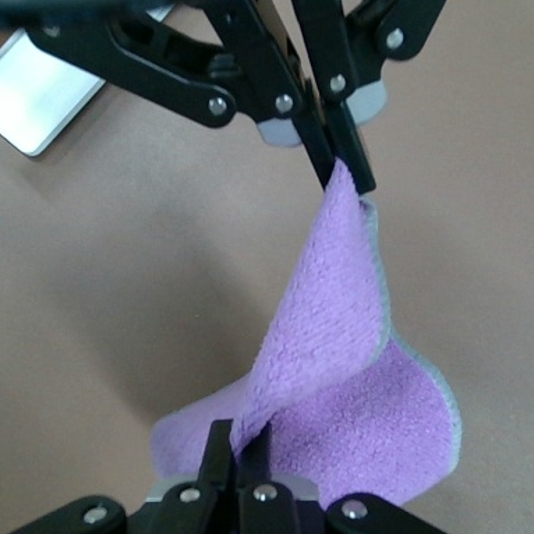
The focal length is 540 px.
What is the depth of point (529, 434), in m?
0.407
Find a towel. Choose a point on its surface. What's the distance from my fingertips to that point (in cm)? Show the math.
Where the fingertips would meet: at (242, 448), depth ~ 16.4 cm
Towel: at (345, 361), depth ~ 14.9 cm
Forward = object depth - fingertip depth = 14.9 - 16.4 = -1.5 cm
Right of the fingertips ~ 2.9 cm
Down from the fingertips ~ -2.9 cm
Straight-line distance = sqrt(forward**2 + right**2 + down**2) = sqrt((-1.5)**2 + 2.9**2 + (-2.9)**2) = 4.4 cm
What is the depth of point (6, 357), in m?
0.453
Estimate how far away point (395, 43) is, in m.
0.142
